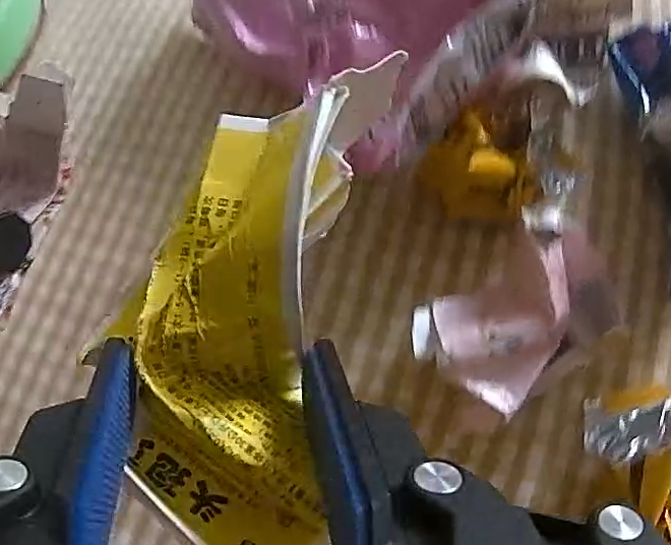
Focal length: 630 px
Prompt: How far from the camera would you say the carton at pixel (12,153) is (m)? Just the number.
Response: 0.20

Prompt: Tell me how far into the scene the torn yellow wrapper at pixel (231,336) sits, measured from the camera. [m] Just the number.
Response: 0.13

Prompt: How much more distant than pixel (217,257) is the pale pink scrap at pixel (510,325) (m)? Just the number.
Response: 0.07

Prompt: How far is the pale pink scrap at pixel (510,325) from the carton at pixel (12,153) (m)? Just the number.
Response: 0.18

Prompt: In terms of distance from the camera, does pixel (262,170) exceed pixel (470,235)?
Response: nope

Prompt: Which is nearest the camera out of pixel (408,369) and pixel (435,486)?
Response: pixel (435,486)

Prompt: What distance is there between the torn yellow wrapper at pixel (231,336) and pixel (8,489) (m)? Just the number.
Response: 0.06

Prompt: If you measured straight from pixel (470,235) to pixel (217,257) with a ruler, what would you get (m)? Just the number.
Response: 0.14

